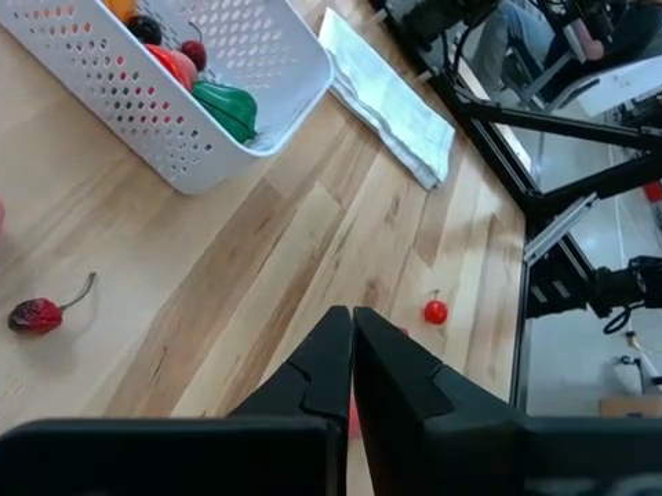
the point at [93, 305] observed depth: 10 in
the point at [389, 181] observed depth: 20 in
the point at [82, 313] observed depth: 10 in
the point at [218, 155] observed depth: 10 in
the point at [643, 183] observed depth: 27 in
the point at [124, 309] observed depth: 10 in
